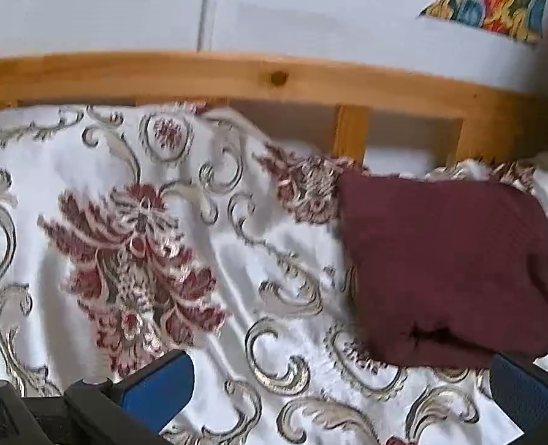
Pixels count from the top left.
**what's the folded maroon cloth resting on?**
The folded maroon cloth is on the white patterned fabric.

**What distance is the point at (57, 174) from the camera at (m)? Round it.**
0.36

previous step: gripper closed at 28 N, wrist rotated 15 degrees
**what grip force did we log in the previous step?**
28 N

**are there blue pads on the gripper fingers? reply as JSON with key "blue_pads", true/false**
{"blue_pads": true}

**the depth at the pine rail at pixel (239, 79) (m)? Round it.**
0.54

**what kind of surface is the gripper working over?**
a patterned fabric cover

